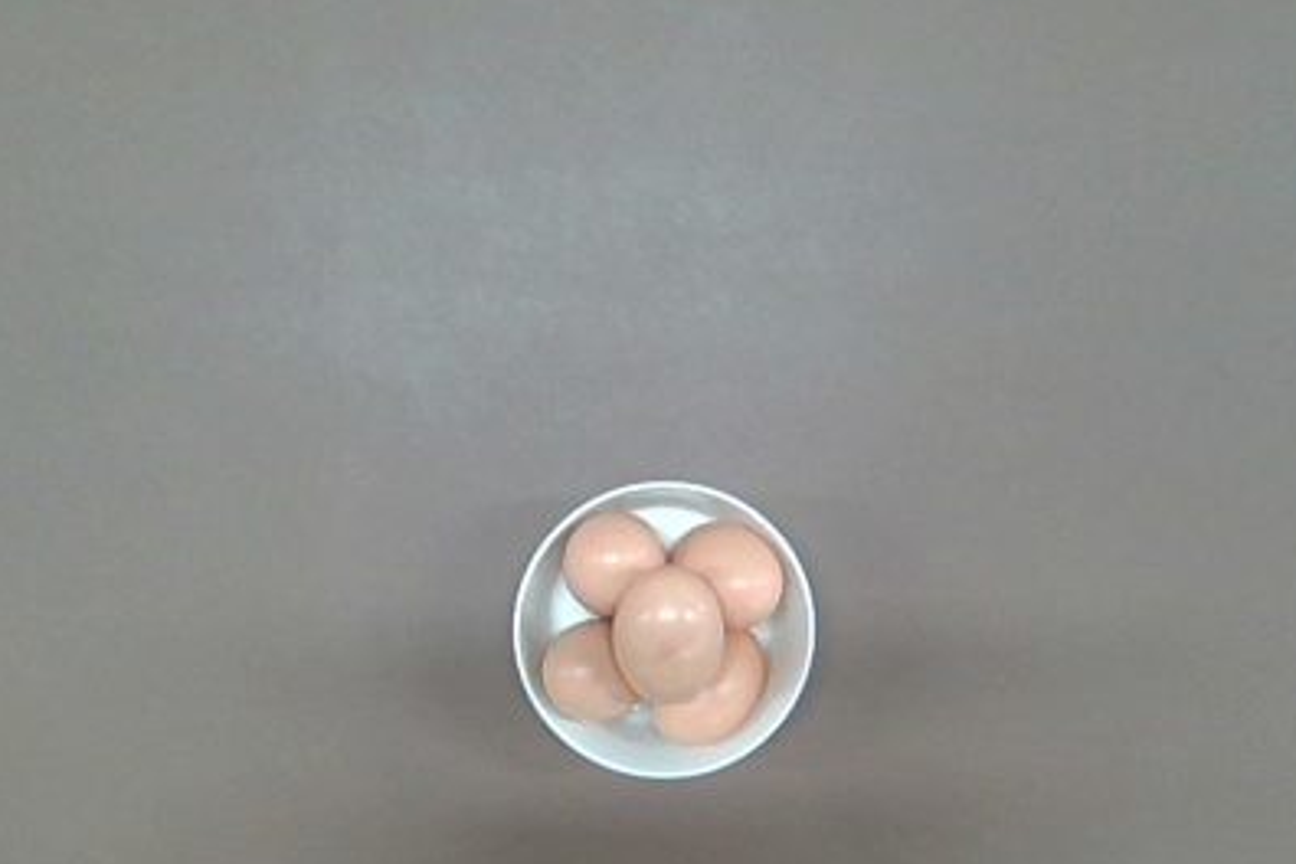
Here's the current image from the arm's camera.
Which of these is tinier in real life, the egg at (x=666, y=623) or the bowl at (x=672, y=508)?
egg
Hey, the place where the bowl at (x=672, y=508) is: how would the egg at (x=666, y=623) have to move to get there, in the camera's left/right, up/down and forward/back? [millimetres]
right 4, up 47, forward 47
